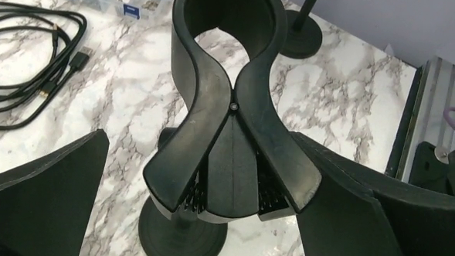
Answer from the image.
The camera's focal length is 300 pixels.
- the round stand located at [182, 244] left or right of hand: Left
- forward gap from the fingertips along the gripper's axis to the round stand located at [182, 244]: 18 millimeters
